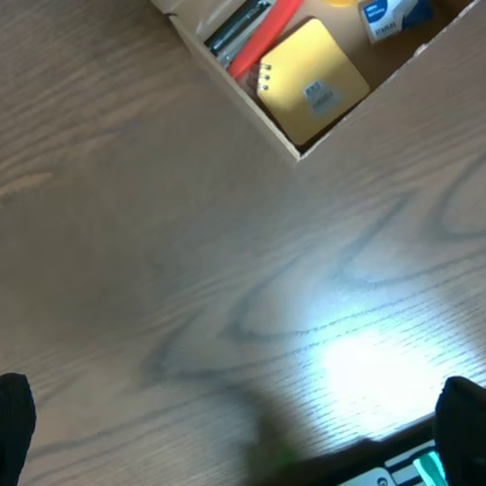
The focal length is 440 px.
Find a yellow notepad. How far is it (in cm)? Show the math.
Location: (312, 85)
Endpoints: (278, 45), (334, 118)
Apparent span = √((334 - 278)² + (118 - 45)²) = 92 px
Actual span ≈ 7.8 cm
Depth = focal length · actual span / apparent span = 440 · 7.8 / 92 = 37.3 cm
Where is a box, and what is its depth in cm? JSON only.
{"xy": [342, 22], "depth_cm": 37.6}
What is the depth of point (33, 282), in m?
0.432
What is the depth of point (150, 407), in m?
0.438
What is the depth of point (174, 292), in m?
0.421
